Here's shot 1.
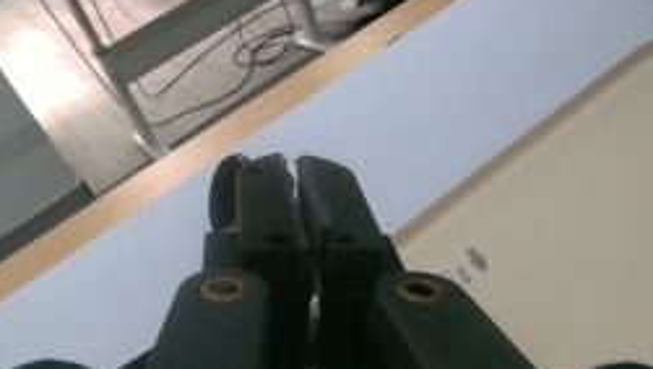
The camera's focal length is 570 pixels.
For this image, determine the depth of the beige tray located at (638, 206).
0.353 m
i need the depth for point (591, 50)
0.497 m
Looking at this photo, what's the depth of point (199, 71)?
2.470 m
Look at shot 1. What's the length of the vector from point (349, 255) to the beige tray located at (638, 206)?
0.319 m
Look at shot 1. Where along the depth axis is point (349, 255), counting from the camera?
0.087 m
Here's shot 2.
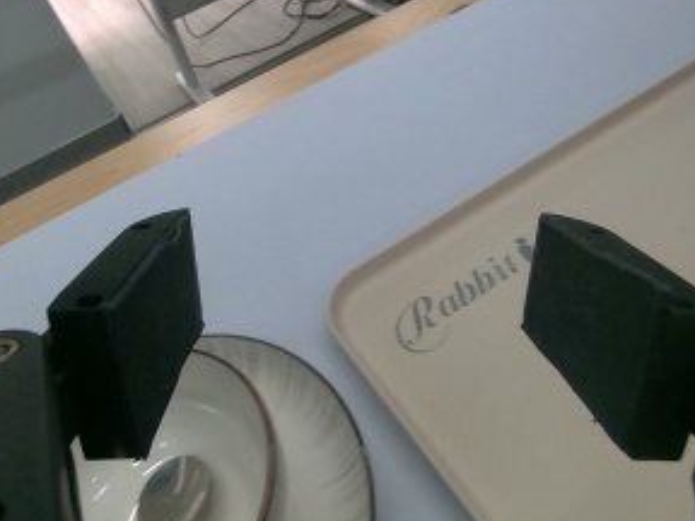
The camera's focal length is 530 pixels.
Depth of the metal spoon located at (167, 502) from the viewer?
0.223 m
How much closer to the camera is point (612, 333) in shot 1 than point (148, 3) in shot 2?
1.421 m
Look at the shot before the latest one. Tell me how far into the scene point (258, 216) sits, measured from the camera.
0.096 m
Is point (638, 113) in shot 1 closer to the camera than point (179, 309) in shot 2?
no
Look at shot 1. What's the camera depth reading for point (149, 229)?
0.473 m
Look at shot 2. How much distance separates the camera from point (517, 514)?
0.225 m
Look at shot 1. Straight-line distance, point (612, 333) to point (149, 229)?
0.345 m
